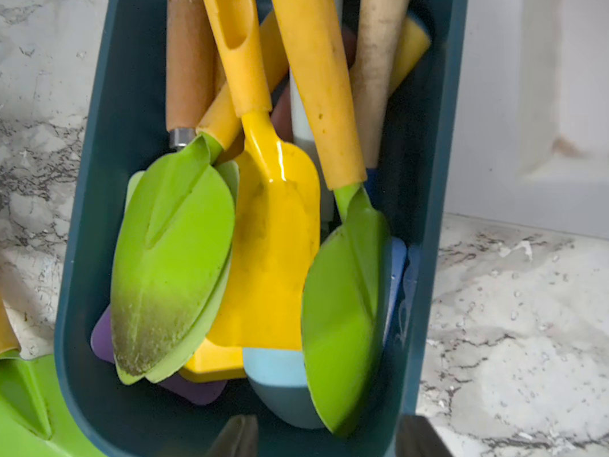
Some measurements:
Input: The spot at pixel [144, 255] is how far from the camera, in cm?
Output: Looking through the camera, the spot at pixel [144, 255] is about 16.7 cm away.
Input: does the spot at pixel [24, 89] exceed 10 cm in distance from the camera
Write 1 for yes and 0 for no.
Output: 1
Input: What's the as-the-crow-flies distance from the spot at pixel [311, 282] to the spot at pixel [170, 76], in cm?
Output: The estimated distance from the spot at pixel [170, 76] to the spot at pixel [311, 282] is 12.0 cm.
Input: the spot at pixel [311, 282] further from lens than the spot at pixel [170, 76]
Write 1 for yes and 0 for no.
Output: 0
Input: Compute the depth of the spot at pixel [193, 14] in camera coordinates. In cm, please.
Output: The spot at pixel [193, 14] lies at roughly 19.1 cm from the camera.
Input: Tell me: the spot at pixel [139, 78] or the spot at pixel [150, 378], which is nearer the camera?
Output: Of the spot at pixel [139, 78] and the spot at pixel [150, 378], the lower depth value goes to the spot at pixel [150, 378].
